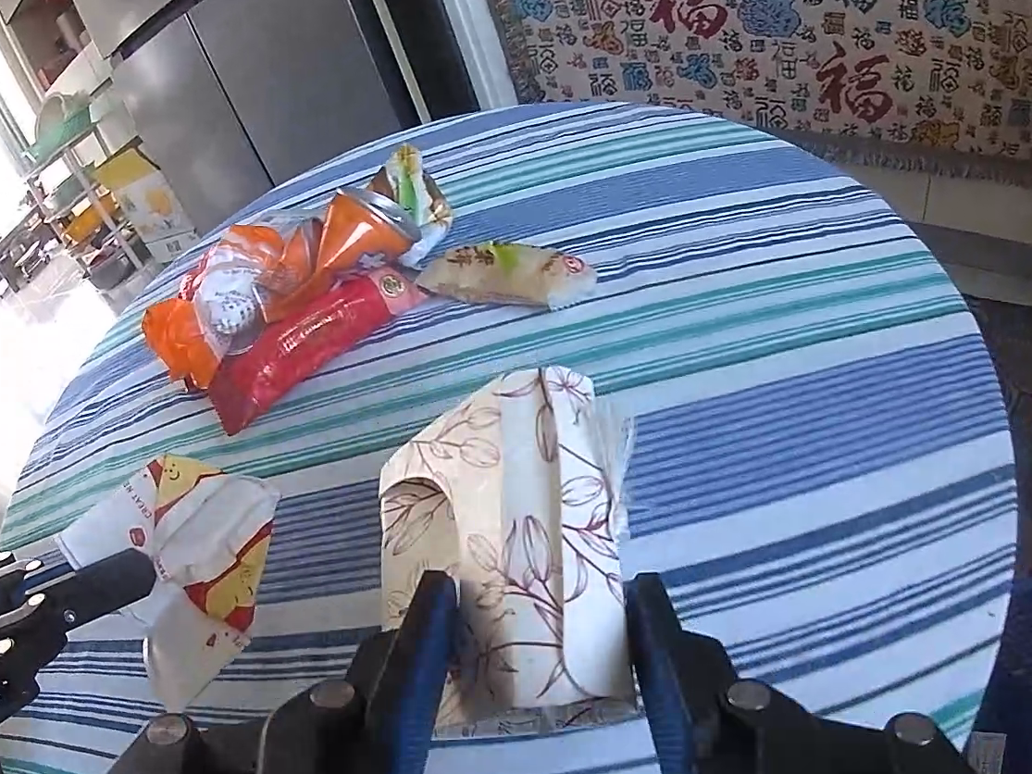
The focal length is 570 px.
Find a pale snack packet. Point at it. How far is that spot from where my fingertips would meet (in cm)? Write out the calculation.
Where the fingertips would meet: at (544, 593), depth ≈ 12.9 cm
Pale snack packet: at (494, 272), depth ≈ 27.4 cm
Forward = object depth - fingertip depth = 27.4 - 12.9 = 14.5 cm
Right of the fingertips ≈ -2.3 cm
Down from the fingertips ≈ -11.8 cm
Straight-line distance = sqrt(forward^2 + right^2 + down^2) = sqrt(14.5^2 + (-2.3)^2 + (-11.8)^2) = 18.8 cm
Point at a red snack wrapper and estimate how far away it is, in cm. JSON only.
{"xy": [345, 314], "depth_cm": 26.9}
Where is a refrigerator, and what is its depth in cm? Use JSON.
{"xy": [263, 9], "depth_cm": 73.3}
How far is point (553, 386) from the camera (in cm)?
12.0
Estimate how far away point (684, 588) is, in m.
0.178
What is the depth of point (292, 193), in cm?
47.8
